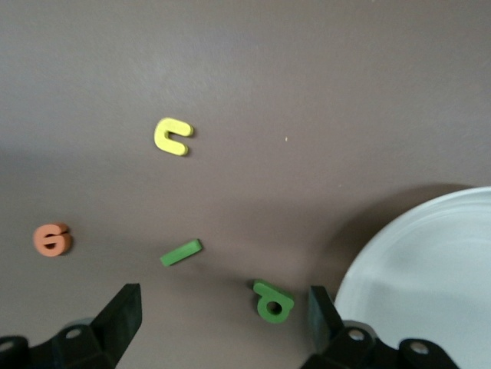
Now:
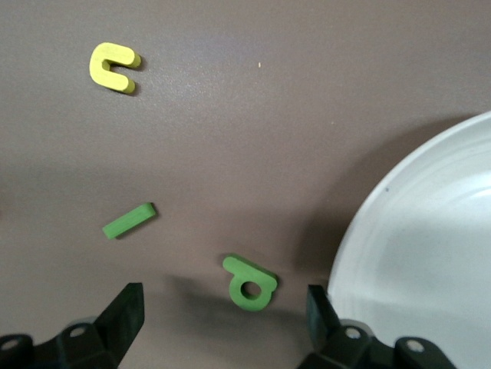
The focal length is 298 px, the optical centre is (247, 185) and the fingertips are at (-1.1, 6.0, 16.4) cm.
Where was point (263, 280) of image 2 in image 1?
[283, 301]
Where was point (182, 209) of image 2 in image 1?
[222, 245]
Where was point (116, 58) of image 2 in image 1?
[176, 130]
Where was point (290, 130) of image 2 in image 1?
[307, 188]
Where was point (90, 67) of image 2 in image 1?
[155, 136]
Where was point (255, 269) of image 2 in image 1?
[277, 292]
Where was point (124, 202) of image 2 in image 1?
[178, 238]
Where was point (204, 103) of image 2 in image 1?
[241, 163]
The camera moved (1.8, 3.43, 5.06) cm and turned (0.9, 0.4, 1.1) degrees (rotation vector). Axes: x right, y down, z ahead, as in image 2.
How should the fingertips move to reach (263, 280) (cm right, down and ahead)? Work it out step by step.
In image 1: (283, 301)
Lens distortion: small
With the camera's turn undone = (283, 301) rotated by (-0.9, -0.4, -1.1) degrees = (283, 306)
Shift in y = 306 - 280 = 26 px
Pixels from centre = 306 - 185 = 121 px
Depth = (focal length * move down - pixels from centre * move ahead) / shift = (298 * 3.43 - 121 * 5.06) / 26 = (1022.14 - 612.26) / 26 = 409.88 / 26 = 15.8 cm
Right of the camera = (x - centre x) * depth / focal length = (263 - 247) * 15.8 / 298 = 0.8 cm
Down from the camera = (y - centre y) * depth / focal length = (280 - 185) * 15.8 / 298 = 5.0 cm
Offset = (right, down, depth) - fingertips = (0.8, 5.0, 15.8) - (-1.1, 6.0, 16.4) = (1.9, -1.0, -0.6) cm
Between the fingers? maybe
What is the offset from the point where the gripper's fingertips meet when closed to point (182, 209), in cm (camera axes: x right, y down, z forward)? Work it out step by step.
In image 1: (222, 245)
Lens distortion: small
With the camera's turn undone = (222, 245) rotated by (-0.9, -0.4, -1.1) degrees = (221, 250)
Shift in y = 250 - 209 = 41 px
Pixels from centre = 250 - 185 = 65 px
Depth = (focal length * move down - pixels from centre * move ahead) / shift = (298 * 3.43 - 65 * 5.06) / 41 = (1022.14 - 328.9) / 41 = 693.24 / 41 = 16.9 cm
Right of the camera = (x - centre x) * depth / focal length = (182 - 247) * 16.9 / 298 = -3.7 cm
Down from the camera = (y - centre y) * depth / focal length = (209 - 185) * 16.9 / 298 = 1.4 cm
Offset = (right, down, depth) - fingertips = (-3.7, 1.4, 16.9) - (-1.1, 6.0, 16.4) = (-2.6, -4.6, 0.5) cm
Between the fingers? no
